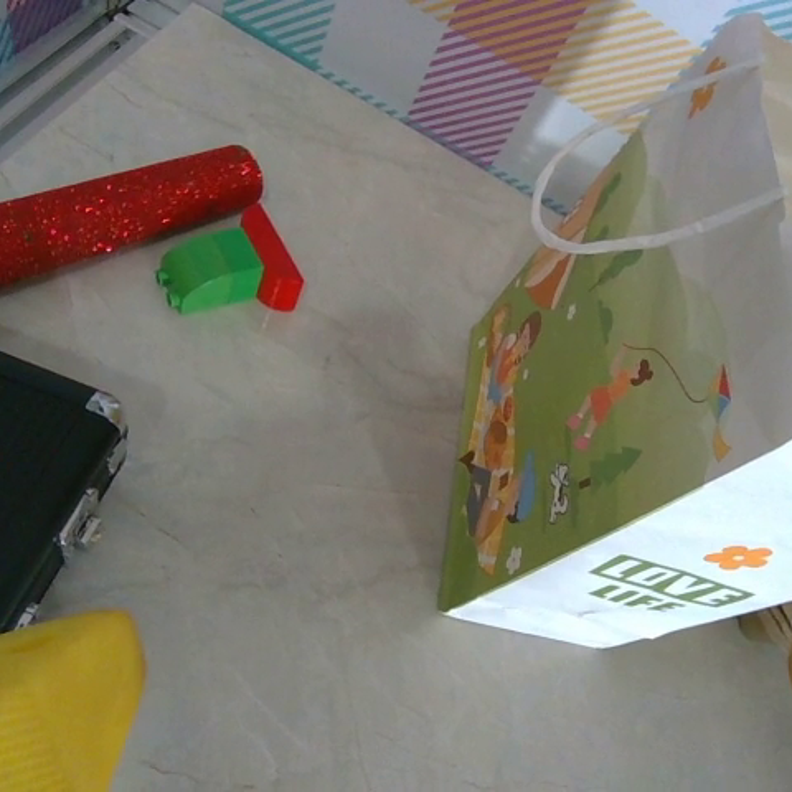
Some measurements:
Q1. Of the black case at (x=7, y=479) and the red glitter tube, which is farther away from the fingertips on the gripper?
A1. the red glitter tube

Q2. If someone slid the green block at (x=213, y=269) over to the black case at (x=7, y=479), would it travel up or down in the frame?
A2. down

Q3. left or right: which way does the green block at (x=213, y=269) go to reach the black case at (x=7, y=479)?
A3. left

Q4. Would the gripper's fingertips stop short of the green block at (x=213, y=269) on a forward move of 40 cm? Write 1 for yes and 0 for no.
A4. 0

